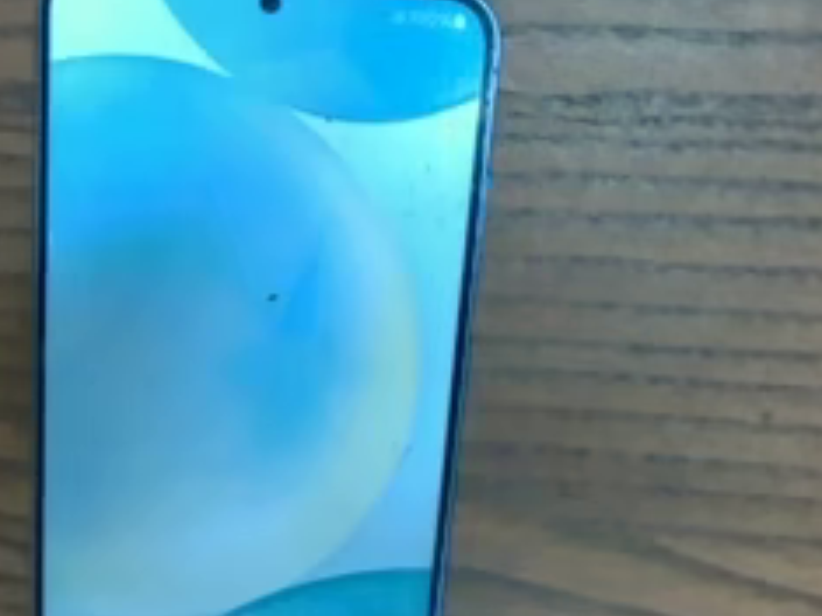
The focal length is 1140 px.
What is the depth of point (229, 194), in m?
0.19
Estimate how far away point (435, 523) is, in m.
0.21
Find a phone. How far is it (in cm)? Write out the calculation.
Location: (264, 92)
Opposite edges: (40, 378), (454, 416)
Apparent size = sqrt((454 - 40)^2 + (416 - 378)^2) = 416 px
Physical size ≈ 7.3 cm
Depth = focal length * physical size / apparent size = 1140 * 7.3 / 416 = 20.0 cm
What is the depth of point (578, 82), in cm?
19.7
